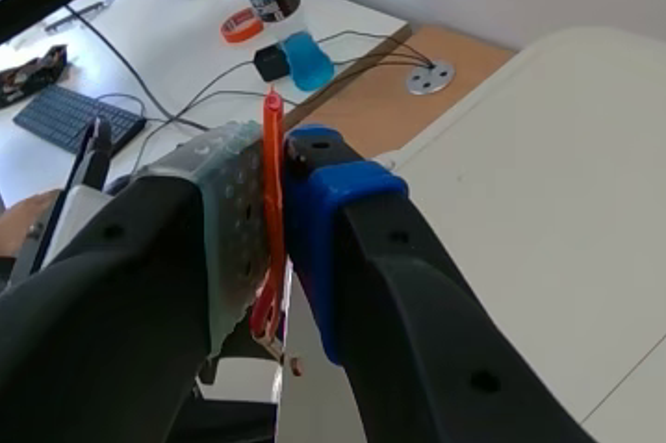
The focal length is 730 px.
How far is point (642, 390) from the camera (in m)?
0.396
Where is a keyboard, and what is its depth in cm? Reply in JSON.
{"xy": [60, 112], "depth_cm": 143.2}
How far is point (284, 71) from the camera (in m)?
1.212
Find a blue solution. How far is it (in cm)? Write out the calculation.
Position in the image: (310, 69)
Edges: (294, 34), (320, 87)
Apparent span = √((320 − 294)² + (87 − 34)²) = 59 px
Real span ≈ 9.4 cm
Depth = focal length × real span / apparent span = 730 × 9.4 / 59 = 116.3 cm
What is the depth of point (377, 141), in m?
1.013
